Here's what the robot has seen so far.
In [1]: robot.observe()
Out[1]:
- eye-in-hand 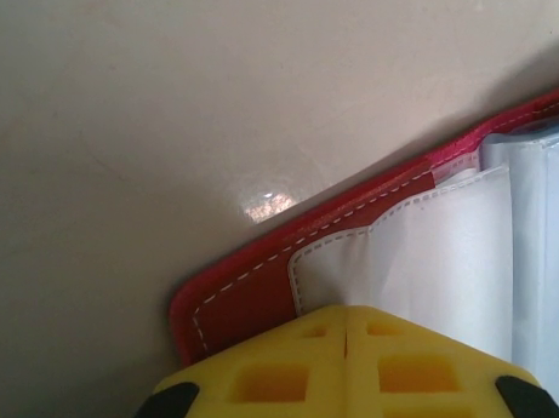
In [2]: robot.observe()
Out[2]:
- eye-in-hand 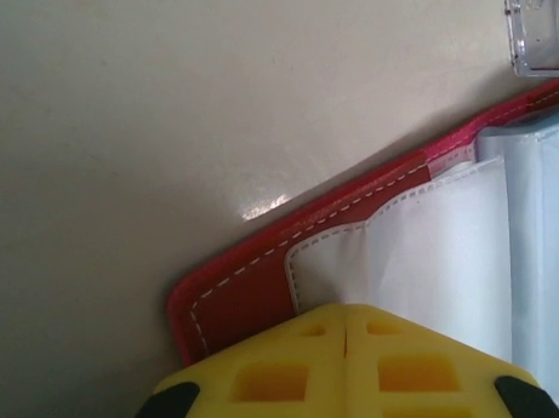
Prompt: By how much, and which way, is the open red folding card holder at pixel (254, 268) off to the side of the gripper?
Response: 0.015 meters to the left

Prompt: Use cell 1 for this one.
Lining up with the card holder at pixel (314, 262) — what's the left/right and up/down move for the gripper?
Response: 0.006 meters to the left; 0.019 meters up

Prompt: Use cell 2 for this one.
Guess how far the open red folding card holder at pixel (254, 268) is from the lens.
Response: Roughly 0.077 meters

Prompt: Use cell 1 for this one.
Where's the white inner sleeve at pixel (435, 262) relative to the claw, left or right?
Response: Right

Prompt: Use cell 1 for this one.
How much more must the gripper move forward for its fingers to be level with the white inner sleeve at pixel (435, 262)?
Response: Roughly 0.011 meters

